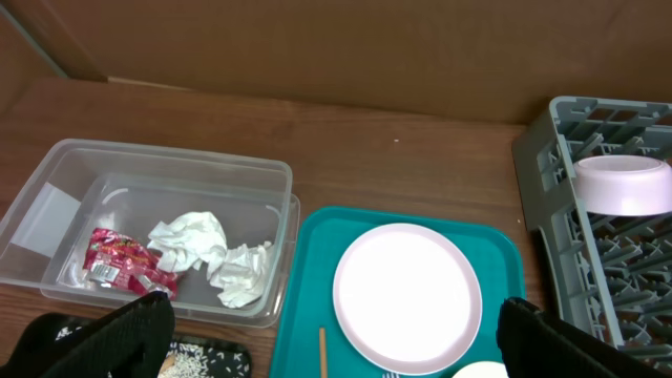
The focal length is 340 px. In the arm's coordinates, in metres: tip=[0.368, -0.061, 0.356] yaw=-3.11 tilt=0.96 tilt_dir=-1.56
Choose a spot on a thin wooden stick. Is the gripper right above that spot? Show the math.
Thin wooden stick: pixel (322, 332)
Where the gripper would land: (326, 362)
Offset right in the picture: about -0.005 m
Offset up in the picture: about 0.033 m
Picture right, in the arm's axes = (cos(yaw), sin(yaw)) = (cos(-3.11), sin(-3.11)) = (-1.000, -0.032)
Picture up, in the arm's axes = (-sin(yaw), cos(yaw)) = (0.032, -1.000)
Move = offset right * picture right + offset up * picture up = -0.005 * (-1.000, -0.032) + 0.033 * (0.032, -1.000) = (0.006, -0.033) m
Goal = tip + move = (0.368, -0.061) + (0.006, -0.033) = (0.374, -0.094) m
Distance to move = sqrt(0.006^2 + (-0.033)^2) = 0.034 m
Lined up (within 0.02 m)? 0.034 >= 0.02, so no
